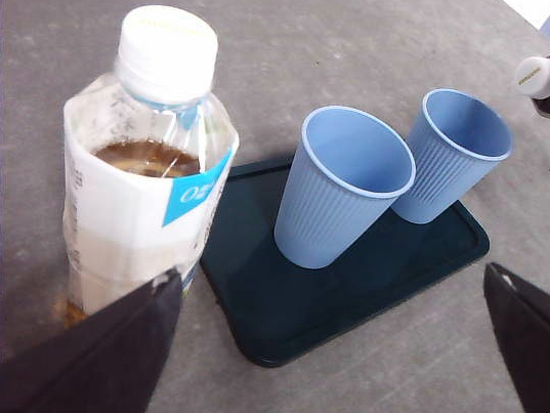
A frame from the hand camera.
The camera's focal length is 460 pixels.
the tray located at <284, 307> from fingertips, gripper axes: 4 centimeters to the left, 14 centimeters down and 17 centimeters forward
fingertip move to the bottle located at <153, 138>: 6 centimeters to the left, 2 centimeters up and 5 centimeters forward
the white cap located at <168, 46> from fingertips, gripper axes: 5 centimeters to the left, 6 centimeters up and 5 centimeters forward
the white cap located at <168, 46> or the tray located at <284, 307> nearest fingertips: The white cap
